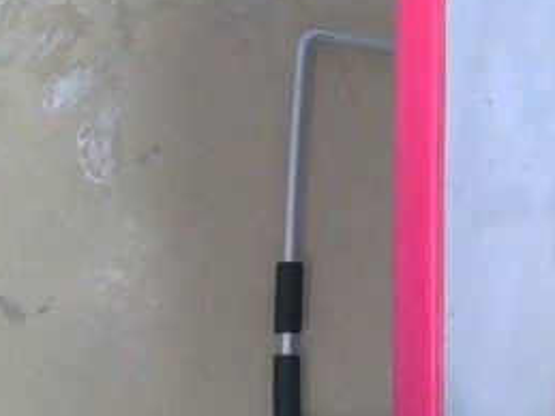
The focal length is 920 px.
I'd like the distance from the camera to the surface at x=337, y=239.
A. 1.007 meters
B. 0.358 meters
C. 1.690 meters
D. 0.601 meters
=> B
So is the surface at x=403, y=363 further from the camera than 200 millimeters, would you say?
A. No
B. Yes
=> A
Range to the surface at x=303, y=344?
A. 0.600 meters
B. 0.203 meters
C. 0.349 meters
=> C
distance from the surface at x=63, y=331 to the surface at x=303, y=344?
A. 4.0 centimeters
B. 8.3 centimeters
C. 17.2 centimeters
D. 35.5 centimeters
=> B
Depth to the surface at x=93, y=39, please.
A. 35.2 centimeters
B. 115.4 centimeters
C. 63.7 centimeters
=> A
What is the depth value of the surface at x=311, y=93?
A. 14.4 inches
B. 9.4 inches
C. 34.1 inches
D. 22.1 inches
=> A
